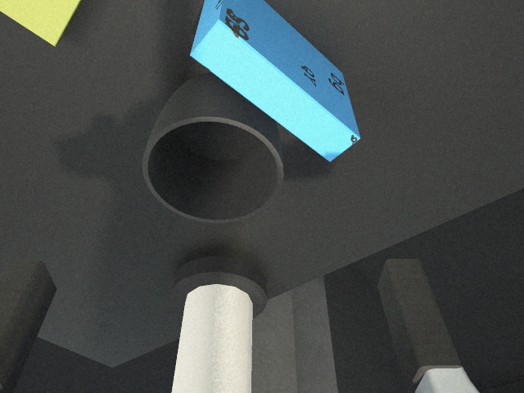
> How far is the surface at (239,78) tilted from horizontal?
about 0°
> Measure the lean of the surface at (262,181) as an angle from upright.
about 3°
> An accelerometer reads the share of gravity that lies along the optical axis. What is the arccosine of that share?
about 44°
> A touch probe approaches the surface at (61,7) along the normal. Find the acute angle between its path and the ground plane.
about 90°
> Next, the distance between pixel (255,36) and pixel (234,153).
about 11.4 cm
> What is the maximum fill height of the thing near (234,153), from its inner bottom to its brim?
about 5.2 cm
